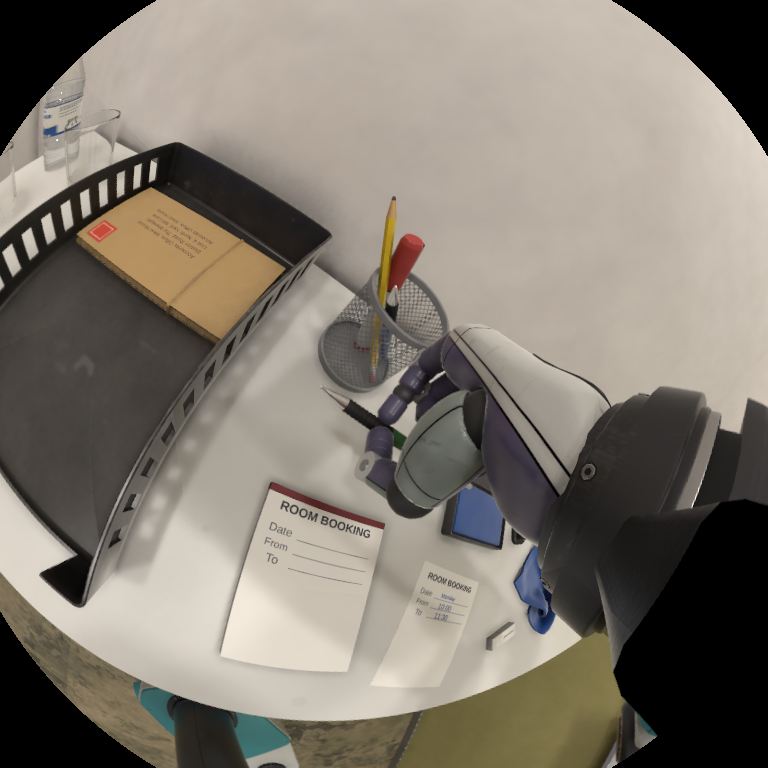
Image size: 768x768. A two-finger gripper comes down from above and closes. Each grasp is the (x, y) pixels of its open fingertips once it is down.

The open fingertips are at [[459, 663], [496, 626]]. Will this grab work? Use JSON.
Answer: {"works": false, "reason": "slips"}

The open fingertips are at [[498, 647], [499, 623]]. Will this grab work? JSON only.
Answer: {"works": true}

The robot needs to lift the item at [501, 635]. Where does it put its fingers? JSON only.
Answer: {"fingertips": [[498, 616], [499, 653]]}

